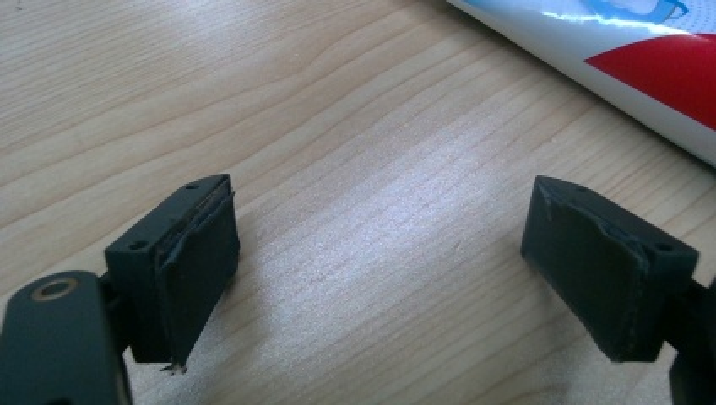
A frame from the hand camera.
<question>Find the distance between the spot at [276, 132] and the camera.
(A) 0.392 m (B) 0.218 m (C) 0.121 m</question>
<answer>(C)</answer>
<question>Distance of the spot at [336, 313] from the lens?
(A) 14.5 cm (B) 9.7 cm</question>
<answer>(B)</answer>
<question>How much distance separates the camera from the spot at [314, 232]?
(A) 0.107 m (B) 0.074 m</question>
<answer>(A)</answer>
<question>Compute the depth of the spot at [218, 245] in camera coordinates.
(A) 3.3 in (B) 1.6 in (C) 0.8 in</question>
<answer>(A)</answer>
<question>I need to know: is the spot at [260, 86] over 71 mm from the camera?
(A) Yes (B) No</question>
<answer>(A)</answer>
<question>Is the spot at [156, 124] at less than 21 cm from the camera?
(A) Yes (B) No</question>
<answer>(A)</answer>
